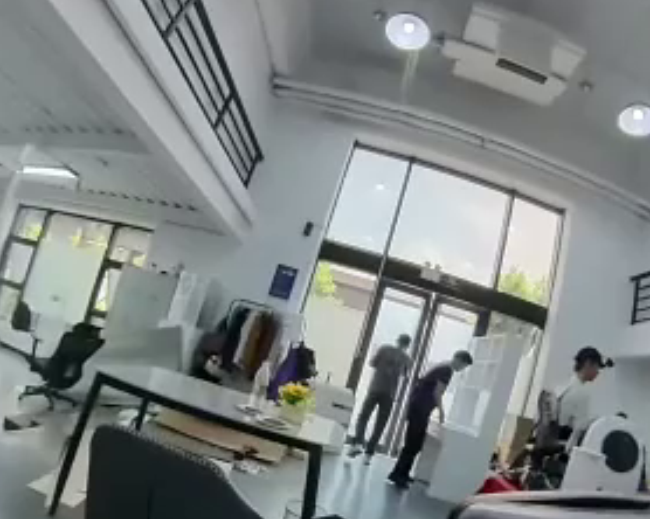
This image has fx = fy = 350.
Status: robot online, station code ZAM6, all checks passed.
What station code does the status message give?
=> The station code is ZAM6.
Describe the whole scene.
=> This is a bright, high-ceilinged room with white walls and tall windows around glass doors, seen at a tilt. Two people stand near the doors and a third person in a dark cap is on the right. A table with yellow flowers is in front, with a rack of clothes behind it and a black office chair to the left.
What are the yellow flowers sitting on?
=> The yellow flowers are on the table with black legs.
Depth estimate for the surface at (319, 251), please. A rough figure will do.
=> 5.1 m.
Distance from camera: which is greater, the chair located at (162, 506) or the surface at (475, 391)?
=> The surface at (475, 391).
So how far is the surface at (129, 178) from the chair located at (162, 506)? A rough figure will do.
=> 5.1 m.
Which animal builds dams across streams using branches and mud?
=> Beavers build dams across streams using branches and mud.
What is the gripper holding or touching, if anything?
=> Nothing that can be seen.
